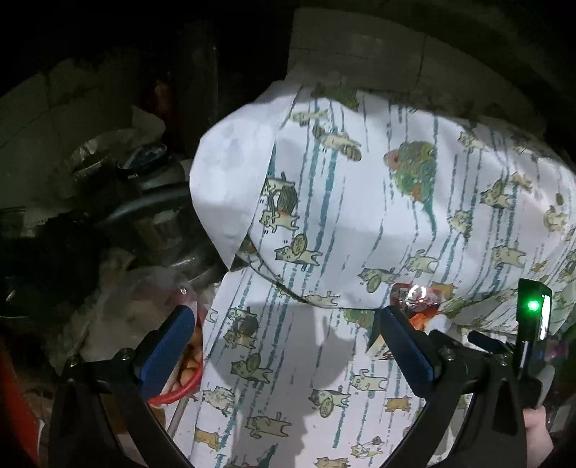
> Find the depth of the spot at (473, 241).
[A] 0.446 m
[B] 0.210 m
B
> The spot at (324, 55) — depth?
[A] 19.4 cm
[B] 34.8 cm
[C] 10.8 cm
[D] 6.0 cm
B
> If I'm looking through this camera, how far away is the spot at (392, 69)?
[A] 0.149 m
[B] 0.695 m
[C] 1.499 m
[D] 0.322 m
D
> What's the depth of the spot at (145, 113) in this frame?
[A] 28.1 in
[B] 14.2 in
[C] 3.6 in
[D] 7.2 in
B
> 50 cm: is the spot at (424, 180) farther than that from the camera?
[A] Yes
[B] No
B
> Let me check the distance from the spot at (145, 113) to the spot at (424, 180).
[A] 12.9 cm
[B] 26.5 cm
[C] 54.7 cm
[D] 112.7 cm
C
